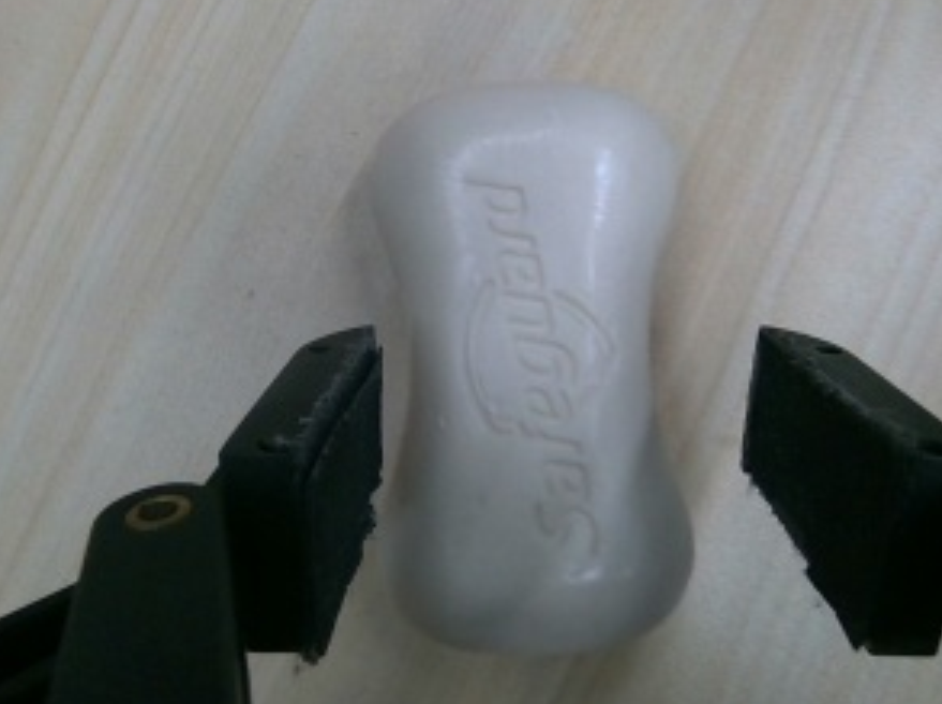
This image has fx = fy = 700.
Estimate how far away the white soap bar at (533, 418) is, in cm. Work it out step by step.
True size ≈ 9.1 cm
Edges: (519, 88), (543, 653)
Size in the image = √((543 − 519)² + (653 − 88)²) = 566 px
Depth = focal length × true size / size in the image = 700 × 9.1 / 566 = 11.3 cm
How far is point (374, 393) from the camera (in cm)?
9.6
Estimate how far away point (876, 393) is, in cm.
8.0
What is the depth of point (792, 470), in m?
0.090
